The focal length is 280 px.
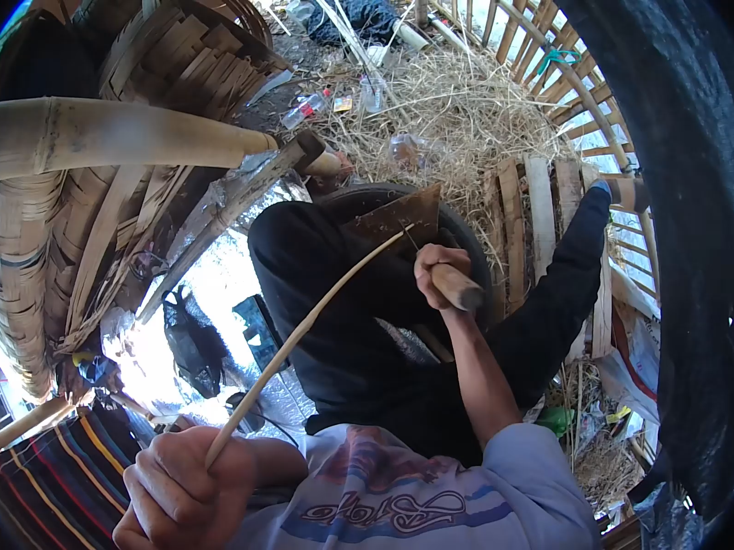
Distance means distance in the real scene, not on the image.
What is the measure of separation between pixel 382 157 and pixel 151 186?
723 mm

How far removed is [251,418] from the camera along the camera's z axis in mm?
581

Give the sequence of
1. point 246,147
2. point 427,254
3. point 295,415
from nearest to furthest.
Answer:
point 427,254 → point 246,147 → point 295,415

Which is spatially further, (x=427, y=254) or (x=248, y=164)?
(x=248, y=164)

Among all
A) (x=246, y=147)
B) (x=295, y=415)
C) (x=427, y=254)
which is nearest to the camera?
(x=427, y=254)

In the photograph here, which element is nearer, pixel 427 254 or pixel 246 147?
pixel 427 254

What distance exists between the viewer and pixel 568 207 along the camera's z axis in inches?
24.78

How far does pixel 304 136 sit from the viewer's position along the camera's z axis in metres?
0.467

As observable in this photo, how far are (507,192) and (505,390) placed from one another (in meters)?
0.571

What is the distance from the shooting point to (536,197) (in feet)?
2.088

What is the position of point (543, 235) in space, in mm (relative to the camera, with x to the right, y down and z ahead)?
(475, -105, 643)

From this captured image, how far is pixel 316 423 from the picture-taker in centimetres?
40.6

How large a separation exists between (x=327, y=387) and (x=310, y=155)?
411 millimetres

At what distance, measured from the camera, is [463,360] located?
0.389 metres

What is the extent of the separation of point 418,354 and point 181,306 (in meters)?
0.604

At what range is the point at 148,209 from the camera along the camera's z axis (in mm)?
429

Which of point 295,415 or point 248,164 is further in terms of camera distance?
point 295,415

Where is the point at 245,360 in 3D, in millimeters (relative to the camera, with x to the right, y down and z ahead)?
(-285, 202, 601)

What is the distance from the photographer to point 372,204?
2.245 ft

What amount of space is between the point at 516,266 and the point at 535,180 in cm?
24.5

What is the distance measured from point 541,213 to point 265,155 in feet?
2.232

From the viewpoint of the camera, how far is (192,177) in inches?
22.81

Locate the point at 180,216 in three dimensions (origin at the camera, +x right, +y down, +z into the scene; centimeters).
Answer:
(-47.8, -14.8, 59.9)
